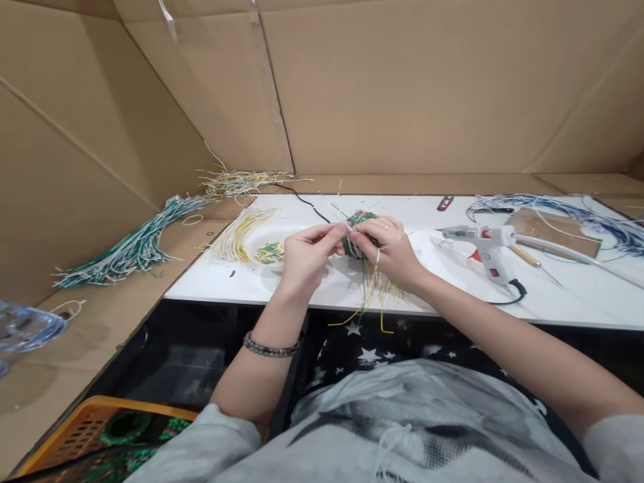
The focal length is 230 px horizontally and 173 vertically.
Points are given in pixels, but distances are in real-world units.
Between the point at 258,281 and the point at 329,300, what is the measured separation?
12.2 cm

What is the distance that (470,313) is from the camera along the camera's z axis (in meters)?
0.250

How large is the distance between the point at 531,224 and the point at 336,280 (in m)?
0.407

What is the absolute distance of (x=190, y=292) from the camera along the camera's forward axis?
370 millimetres

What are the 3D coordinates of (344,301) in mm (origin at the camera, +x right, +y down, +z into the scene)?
(32, 114, 324)

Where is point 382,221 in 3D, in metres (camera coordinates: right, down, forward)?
(0.084, -0.037, 0.311)

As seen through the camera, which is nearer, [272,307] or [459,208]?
[272,307]

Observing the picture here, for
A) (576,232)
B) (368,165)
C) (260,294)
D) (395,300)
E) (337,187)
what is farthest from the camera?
(368,165)

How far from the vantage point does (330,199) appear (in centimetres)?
60.0

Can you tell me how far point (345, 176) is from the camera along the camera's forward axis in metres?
0.729

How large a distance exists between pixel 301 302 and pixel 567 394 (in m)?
0.276

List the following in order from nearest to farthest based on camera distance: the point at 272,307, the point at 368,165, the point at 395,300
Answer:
the point at 272,307
the point at 395,300
the point at 368,165

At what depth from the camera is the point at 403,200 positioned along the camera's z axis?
56.5cm

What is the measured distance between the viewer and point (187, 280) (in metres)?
0.388

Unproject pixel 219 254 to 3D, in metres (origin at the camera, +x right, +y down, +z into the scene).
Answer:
(-0.182, 0.031, 0.420)

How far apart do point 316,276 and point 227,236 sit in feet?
0.863

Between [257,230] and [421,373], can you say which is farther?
[257,230]

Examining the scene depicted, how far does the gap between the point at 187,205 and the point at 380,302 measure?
0.549 m

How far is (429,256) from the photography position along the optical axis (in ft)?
1.270

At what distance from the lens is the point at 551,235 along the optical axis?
39.0 cm

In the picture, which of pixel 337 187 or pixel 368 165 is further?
pixel 368 165

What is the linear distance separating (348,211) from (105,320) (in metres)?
0.473

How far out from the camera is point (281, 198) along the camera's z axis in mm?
617
